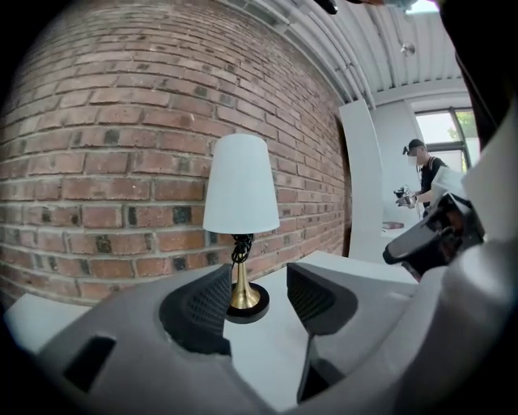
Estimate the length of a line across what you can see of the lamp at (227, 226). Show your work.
Physical size: about 11.4 cm
Opposite edges: (203, 224), (268, 231)
Size in the image = sqrt((268 - 203)^2 + (231 - 224)^2) = 65 px
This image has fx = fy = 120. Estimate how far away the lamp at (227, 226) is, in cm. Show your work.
Distance = focal length * physical size / size in the image = 120 * 11.4 / 65 = 21.0 cm
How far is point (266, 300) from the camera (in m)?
0.254
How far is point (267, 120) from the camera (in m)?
0.413
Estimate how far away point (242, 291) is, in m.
0.253
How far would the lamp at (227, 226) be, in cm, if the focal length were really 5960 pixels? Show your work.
Distance = focal length * physical size / size in the image = 5960 * 11.4 / 65 = 1045.3 cm
